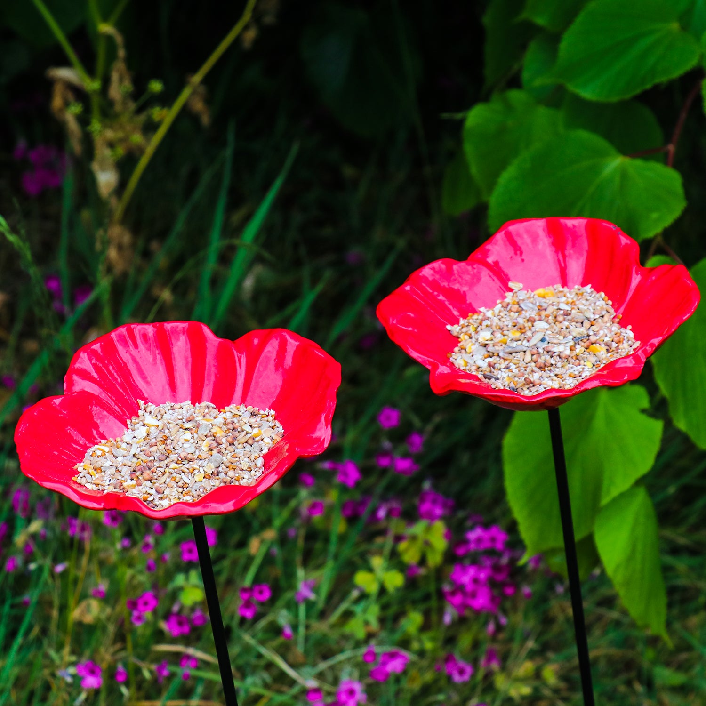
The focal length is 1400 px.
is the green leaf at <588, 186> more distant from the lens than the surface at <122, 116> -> nope
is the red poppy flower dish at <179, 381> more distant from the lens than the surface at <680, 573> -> nope
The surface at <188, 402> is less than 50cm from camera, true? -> nope
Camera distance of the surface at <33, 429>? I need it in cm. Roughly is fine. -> roughly 69cm
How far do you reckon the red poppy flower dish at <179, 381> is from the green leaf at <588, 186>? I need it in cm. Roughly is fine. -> roughly 28cm
